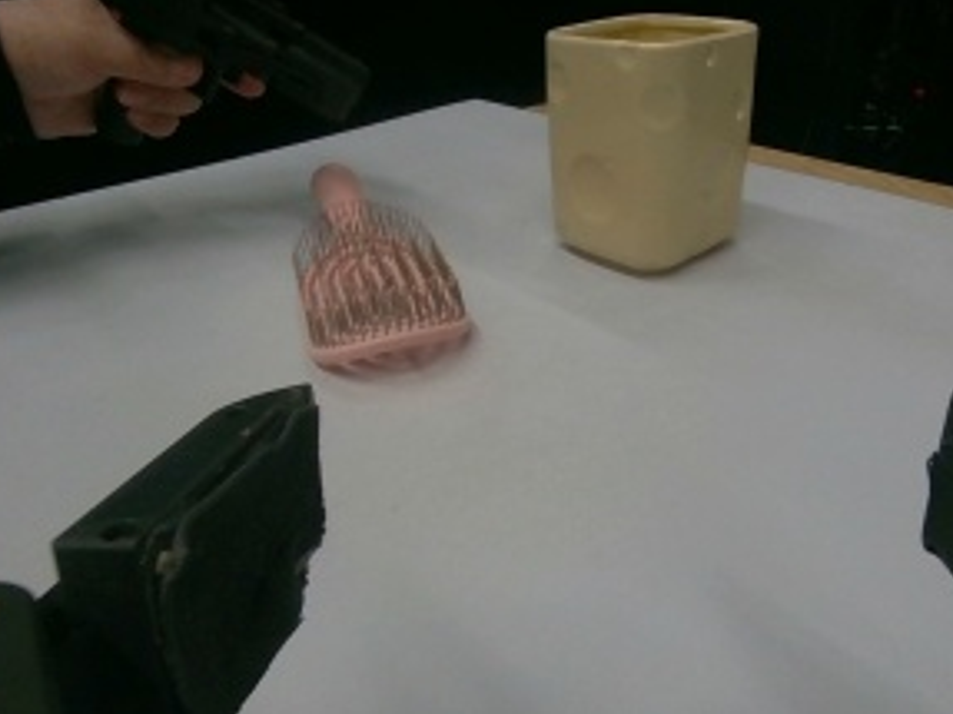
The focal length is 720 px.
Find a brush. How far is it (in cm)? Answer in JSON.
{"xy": [370, 287], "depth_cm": 33.7}
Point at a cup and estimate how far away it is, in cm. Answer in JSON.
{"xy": [655, 137], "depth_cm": 32.1}
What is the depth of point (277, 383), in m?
0.303
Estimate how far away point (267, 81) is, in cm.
40.0
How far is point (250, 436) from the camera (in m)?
0.079
